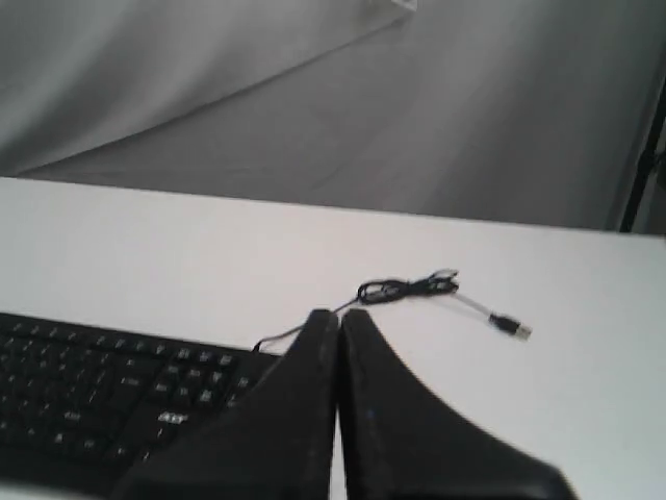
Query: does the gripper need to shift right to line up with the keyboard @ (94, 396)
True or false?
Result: False.
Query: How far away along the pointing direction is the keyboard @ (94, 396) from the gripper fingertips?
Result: 24.4 centimetres.
